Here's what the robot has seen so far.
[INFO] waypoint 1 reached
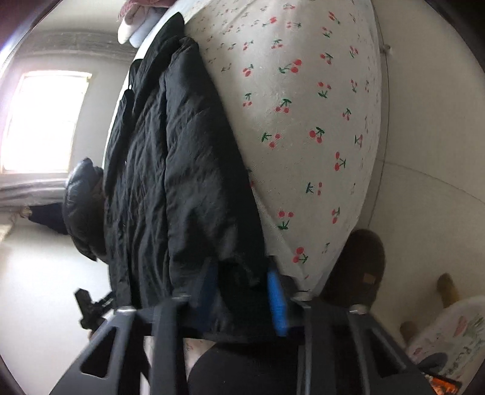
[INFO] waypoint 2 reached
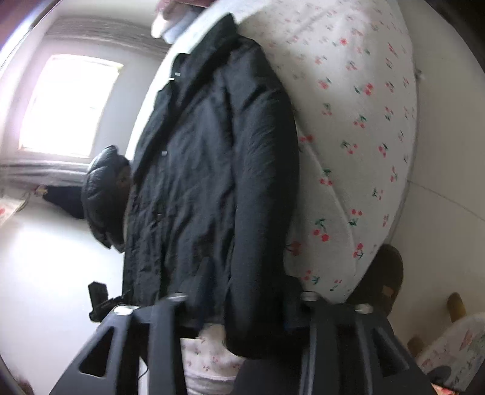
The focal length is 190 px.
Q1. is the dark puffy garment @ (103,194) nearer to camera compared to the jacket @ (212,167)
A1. No

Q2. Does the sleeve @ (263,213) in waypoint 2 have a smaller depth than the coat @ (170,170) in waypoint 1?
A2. Yes

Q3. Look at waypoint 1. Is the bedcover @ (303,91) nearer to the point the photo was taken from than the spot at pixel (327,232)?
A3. Yes

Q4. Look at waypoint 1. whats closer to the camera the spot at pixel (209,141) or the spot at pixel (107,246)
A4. The spot at pixel (209,141)

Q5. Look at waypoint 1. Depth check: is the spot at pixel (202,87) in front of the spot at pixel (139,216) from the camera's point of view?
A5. Yes

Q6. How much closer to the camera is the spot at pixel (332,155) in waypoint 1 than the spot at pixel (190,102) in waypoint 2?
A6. 7.7 in

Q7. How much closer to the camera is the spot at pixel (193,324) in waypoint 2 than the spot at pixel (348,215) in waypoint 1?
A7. 3.1 in

